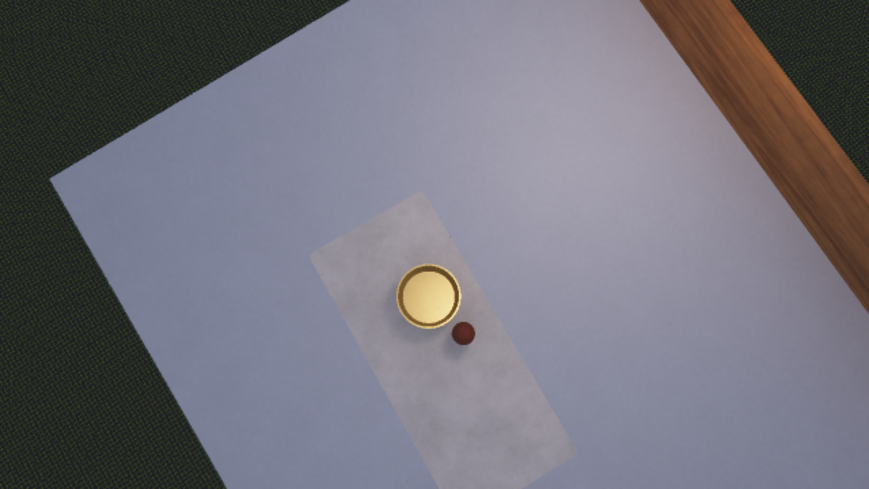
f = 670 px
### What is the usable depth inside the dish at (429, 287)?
2.6 centimetres

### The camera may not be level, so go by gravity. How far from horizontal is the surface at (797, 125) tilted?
89°

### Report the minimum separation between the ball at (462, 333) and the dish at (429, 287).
1.3 centimetres

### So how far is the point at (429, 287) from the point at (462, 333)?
10.3 centimetres

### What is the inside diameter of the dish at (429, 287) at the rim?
10.4 centimetres

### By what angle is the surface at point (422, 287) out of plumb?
90°

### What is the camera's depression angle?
82°

